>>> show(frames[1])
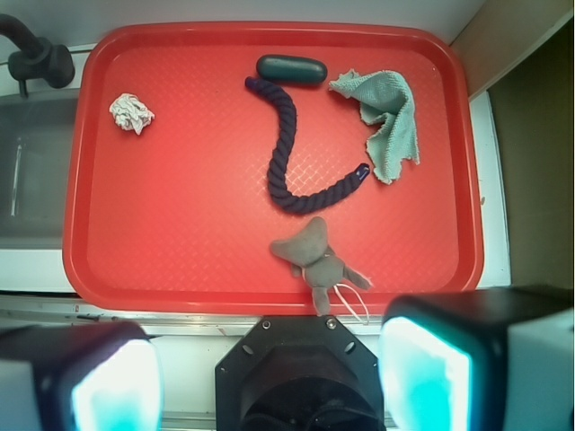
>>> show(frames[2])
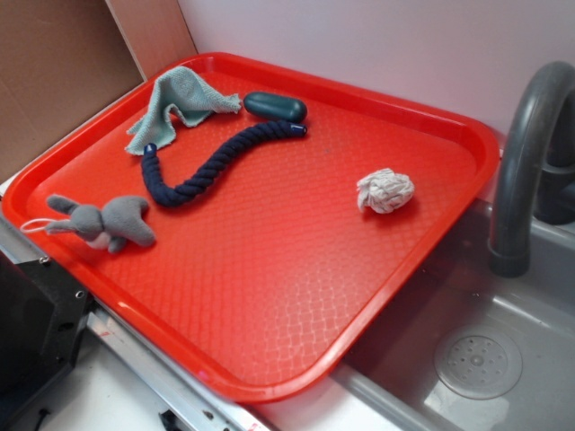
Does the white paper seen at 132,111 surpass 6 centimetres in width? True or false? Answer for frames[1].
False
